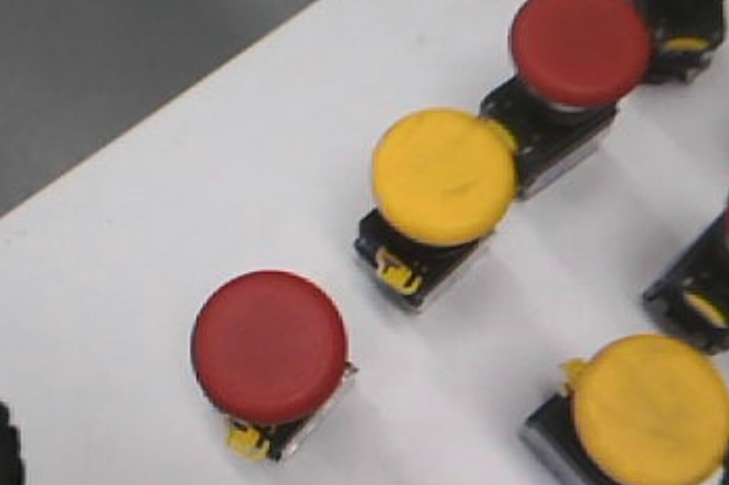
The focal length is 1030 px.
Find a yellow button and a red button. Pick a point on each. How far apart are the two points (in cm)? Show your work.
Yellow button: pixel (654, 412), depth ≈ 24.8 cm
Red button: pixel (579, 44), depth ≈ 27.9 cm
Gap in the image plane ≈ 9.5 cm
Depth gap = 27.9 - 24.8 = 3.1 cm
Total distance = √(gap in the image plane² + depth gap²) = √(9.5² + 3.1²) = 10.0 cm
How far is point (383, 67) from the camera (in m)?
0.36
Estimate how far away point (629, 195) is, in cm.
34.6
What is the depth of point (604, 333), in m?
0.33
